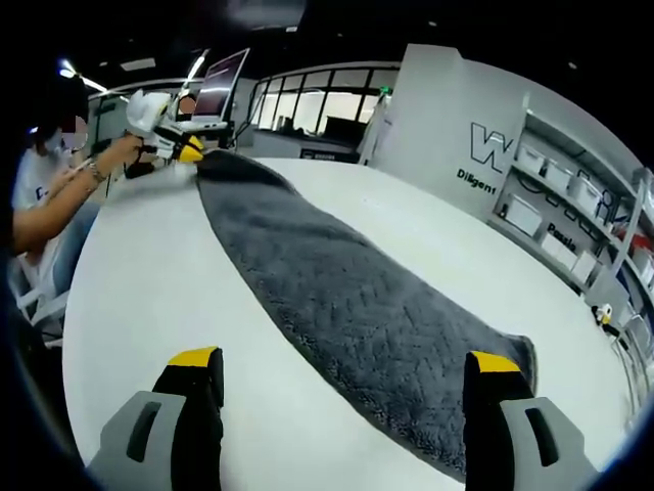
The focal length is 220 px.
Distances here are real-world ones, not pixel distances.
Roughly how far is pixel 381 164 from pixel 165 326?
293.4 centimetres

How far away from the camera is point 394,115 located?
7.674ft

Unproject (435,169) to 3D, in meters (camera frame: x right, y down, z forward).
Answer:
(1.204, -1.042, 2.328)

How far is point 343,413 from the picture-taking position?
0.11 meters

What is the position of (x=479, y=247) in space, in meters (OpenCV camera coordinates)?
(0.371, -0.018, 0.480)

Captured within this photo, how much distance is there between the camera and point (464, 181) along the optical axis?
2.15 meters

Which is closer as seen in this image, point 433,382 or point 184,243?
point 433,382

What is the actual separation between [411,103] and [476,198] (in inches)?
57.28

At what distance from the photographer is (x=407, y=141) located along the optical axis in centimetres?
239.7

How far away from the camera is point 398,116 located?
2325 millimetres

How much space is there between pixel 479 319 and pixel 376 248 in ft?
0.58

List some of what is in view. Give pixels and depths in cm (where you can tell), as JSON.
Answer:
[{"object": "grey towel", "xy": [346, 307], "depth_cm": 19.4}, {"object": "wide white table", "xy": [152, 297]}]

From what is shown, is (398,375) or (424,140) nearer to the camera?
(398,375)

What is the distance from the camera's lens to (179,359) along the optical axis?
0.244 ft

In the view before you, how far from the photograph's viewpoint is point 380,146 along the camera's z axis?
256.5 centimetres

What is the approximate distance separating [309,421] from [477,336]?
19.8 cm

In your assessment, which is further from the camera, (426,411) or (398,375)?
(398,375)

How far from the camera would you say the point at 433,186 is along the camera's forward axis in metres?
2.42
